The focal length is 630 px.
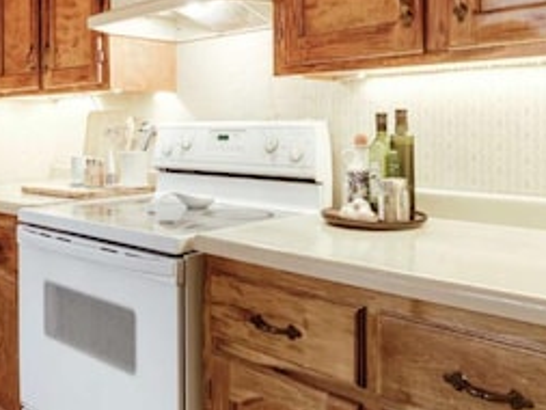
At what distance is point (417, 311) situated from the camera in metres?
1.11

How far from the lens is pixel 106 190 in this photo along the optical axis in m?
2.36

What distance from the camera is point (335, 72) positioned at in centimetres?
162

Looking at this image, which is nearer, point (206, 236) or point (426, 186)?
point (206, 236)

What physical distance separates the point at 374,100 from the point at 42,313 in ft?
3.73

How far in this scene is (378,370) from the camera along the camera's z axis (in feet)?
3.83

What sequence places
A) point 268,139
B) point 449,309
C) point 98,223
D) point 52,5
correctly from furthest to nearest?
point 52,5 > point 268,139 > point 98,223 > point 449,309

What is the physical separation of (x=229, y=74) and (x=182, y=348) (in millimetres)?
1115

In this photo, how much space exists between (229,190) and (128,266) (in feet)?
1.91

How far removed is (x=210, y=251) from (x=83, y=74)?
1201 millimetres

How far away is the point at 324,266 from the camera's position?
47.8 inches

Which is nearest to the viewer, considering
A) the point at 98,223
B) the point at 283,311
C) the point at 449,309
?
the point at 449,309

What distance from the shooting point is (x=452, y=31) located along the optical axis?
1.39m

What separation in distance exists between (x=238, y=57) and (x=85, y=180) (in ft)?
2.80

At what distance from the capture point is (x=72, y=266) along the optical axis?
5.46 feet

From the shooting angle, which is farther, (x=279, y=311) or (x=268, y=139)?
(x=268, y=139)

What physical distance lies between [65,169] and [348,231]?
1.80m

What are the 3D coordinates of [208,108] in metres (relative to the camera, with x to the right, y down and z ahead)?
(-0.25, -0.36, 2.30)

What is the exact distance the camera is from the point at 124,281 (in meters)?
1.52

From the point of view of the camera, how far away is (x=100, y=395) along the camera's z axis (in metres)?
1.62

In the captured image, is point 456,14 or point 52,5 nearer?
point 456,14

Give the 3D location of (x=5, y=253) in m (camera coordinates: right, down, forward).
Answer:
(-0.93, 0.16, 2.12)

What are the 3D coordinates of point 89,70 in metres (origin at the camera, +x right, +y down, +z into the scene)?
(-0.68, -0.50, 2.26)
